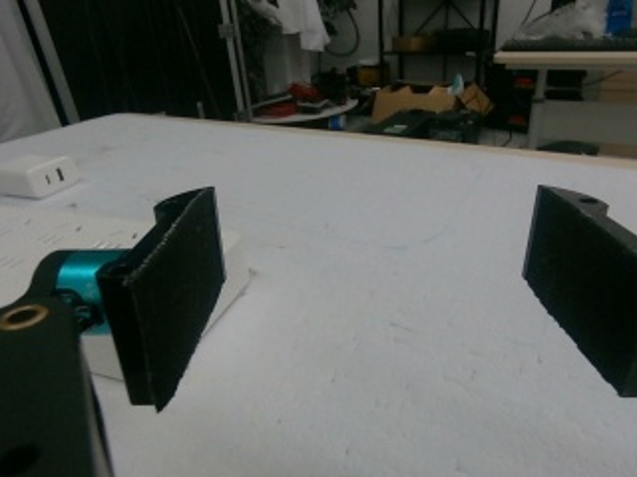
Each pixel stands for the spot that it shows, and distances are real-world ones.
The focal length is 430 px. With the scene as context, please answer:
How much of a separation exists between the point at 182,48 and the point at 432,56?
1731mm

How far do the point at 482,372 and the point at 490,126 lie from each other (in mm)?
2678

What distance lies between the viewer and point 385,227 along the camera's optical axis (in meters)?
0.289

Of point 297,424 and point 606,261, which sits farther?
point 297,424

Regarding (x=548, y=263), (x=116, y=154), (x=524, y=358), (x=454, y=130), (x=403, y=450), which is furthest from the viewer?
(x=454, y=130)

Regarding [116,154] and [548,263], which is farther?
[116,154]

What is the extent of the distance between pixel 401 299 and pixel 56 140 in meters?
0.557

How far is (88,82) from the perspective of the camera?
5.834 feet

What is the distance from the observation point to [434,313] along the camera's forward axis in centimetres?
20.9

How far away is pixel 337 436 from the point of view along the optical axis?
0.511ft

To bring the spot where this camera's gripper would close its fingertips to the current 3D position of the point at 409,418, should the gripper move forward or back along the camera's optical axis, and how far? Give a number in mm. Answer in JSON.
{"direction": "forward", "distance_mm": 47}

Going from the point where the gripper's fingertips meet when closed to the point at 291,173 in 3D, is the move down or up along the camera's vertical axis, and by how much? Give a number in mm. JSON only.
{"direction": "up", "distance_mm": 67}

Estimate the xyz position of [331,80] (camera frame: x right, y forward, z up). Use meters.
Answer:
(0.097, 3.091, 1.133)

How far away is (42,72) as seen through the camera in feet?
5.405

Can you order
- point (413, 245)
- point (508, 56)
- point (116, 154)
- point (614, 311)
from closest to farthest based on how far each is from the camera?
point (614, 311) → point (413, 245) → point (116, 154) → point (508, 56)

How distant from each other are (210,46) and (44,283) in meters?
2.561

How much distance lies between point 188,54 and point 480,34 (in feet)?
5.820

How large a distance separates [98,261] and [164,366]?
0.94 inches

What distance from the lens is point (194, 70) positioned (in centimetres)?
222.8

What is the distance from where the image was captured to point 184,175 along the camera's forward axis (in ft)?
1.355

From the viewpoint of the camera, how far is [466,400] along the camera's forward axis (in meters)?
0.163

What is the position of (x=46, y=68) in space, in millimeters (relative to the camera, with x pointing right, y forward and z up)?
(-1016, 1659, 638)

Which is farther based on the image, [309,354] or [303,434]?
[309,354]

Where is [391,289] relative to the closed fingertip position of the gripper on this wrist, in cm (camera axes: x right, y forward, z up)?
(2.5, 11.8, -1.9)

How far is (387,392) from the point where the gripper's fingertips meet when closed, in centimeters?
8.0

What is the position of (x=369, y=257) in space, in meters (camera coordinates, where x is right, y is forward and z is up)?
(0.031, 0.260, -0.011)

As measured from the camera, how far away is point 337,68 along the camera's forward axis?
341.5 centimetres
